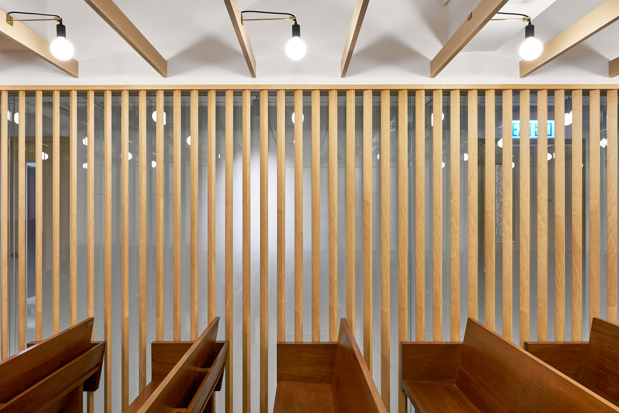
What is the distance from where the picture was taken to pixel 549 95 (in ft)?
7.82

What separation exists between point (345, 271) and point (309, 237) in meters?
0.35

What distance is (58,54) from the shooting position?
6.00 ft

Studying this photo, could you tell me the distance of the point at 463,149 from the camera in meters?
2.36

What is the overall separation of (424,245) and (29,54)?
301 cm

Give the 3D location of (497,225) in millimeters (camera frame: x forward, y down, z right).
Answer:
(2300, 131, 1264)

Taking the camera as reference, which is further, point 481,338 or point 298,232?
point 298,232

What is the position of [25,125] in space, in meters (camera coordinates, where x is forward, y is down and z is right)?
(2.24, -0.56, -1.96)

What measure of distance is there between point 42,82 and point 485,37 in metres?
2.93

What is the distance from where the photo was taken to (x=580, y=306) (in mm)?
2284

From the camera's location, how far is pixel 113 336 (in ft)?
7.40

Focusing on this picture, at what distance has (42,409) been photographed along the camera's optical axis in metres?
1.50

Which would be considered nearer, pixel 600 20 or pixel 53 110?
pixel 600 20

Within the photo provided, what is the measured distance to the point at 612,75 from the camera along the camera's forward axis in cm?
229

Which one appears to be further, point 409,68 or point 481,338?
point 409,68

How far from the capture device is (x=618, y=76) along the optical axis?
2.31 meters

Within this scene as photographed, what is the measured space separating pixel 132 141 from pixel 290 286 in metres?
1.51

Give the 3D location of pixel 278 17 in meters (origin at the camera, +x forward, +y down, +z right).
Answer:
(2.37, -1.34, -0.22)

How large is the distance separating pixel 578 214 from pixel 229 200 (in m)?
2.34

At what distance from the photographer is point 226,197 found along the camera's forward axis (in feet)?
7.42

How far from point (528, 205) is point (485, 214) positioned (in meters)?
0.28
